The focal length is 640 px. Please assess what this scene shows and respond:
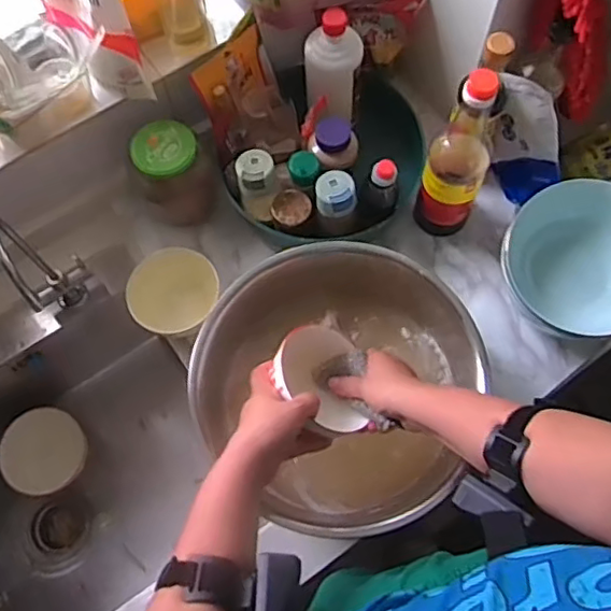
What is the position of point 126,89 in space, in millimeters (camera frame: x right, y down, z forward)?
(-226, -273, 809)

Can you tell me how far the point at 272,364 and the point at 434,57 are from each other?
508 millimetres

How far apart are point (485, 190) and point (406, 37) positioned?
252mm

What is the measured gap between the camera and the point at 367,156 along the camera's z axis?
91.7 centimetres

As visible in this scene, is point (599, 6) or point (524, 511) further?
point (599, 6)

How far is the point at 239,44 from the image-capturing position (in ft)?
2.710

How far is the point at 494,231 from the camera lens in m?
0.927

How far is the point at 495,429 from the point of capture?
0.552 meters

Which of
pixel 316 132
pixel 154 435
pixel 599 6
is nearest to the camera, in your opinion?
pixel 599 6

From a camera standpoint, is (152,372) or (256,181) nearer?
(256,181)

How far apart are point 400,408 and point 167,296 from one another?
14.89 inches

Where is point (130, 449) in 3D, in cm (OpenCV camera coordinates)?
(-27.9, 23.0, 102.2)

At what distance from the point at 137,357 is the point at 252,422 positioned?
0.481 meters

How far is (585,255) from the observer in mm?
821

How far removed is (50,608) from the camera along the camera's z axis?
937mm

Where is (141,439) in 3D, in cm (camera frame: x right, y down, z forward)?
(-26.4, 21.5, 102.7)

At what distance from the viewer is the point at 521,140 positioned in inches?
34.39

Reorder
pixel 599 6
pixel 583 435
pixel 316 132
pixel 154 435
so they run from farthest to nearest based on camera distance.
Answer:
pixel 154 435, pixel 316 132, pixel 599 6, pixel 583 435

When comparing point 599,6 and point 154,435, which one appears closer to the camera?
point 599,6

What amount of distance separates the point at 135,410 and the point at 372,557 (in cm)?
59.2

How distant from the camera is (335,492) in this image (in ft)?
2.574

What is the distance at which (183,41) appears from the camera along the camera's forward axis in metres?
0.814

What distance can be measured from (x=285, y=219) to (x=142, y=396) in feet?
1.336
